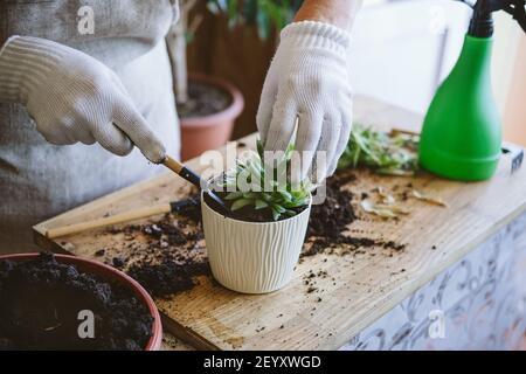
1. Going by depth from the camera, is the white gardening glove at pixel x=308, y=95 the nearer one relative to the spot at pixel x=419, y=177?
Yes
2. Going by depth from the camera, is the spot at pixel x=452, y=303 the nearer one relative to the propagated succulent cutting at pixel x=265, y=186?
No
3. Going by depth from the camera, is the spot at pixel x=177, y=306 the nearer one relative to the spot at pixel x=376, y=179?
Yes
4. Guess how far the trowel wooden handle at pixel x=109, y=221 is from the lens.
1.28 meters
